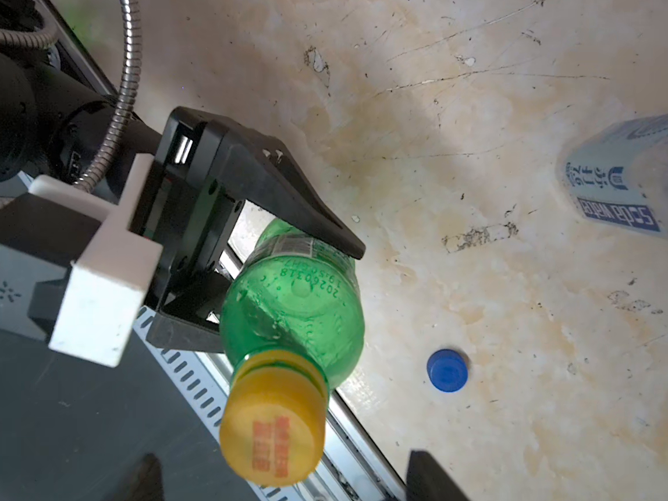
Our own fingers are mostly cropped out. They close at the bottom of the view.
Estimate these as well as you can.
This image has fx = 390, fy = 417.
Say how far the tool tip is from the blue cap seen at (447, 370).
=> about 27.9 centimetres
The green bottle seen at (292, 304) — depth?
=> about 15.0 centimetres
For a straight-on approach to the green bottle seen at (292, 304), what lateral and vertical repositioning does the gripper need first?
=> 0.2 centimetres to the right / 0.7 centimetres up
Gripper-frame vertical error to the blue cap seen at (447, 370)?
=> 14.1 centimetres down
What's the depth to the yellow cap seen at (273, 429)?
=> about 10.3 centimetres
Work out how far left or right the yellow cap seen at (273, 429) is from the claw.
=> 0.4 centimetres to the left
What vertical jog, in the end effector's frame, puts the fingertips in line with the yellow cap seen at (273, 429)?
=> 0.5 centimetres up
